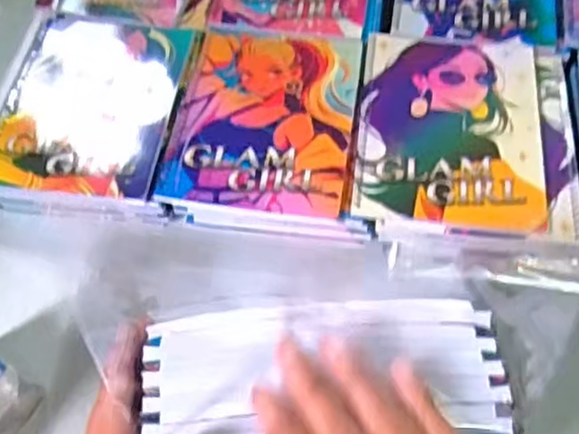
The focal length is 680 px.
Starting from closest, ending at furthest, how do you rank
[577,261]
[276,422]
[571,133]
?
[276,422], [577,261], [571,133]

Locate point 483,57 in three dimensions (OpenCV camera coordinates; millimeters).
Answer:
(172, -142, 614)

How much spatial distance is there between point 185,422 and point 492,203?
33.1 centimetres

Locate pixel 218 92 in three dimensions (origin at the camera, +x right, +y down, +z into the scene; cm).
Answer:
(-6.2, -10.9, 59.5)

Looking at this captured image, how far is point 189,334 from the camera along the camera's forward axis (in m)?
0.303

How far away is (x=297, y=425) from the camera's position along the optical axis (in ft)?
0.856

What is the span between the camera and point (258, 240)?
0.560 metres

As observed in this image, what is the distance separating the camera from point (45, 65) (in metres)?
0.621

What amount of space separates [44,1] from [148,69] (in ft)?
0.523

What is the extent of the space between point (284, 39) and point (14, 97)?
25.0 centimetres

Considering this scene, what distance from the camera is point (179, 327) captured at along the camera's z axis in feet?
0.998

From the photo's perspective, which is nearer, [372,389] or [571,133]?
[372,389]

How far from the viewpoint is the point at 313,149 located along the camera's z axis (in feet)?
1.842

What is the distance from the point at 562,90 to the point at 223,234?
0.316m

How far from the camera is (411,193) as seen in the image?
534mm

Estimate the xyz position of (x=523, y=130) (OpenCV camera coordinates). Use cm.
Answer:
(18.9, -7.0, 56.1)

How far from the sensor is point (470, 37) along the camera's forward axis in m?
0.630

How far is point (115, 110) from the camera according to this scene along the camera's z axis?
58.5 cm

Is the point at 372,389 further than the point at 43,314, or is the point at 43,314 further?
the point at 43,314

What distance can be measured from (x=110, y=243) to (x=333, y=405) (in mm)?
340

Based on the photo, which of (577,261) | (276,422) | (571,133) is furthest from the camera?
(571,133)

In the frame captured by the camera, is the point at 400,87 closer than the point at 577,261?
No

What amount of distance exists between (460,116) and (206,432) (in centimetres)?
38.8
